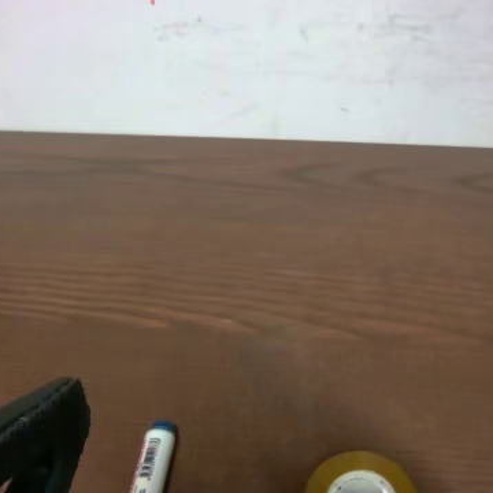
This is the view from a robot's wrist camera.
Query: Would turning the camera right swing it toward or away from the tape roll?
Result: toward
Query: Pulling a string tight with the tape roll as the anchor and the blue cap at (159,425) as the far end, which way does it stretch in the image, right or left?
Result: left
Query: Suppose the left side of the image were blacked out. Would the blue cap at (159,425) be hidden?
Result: yes
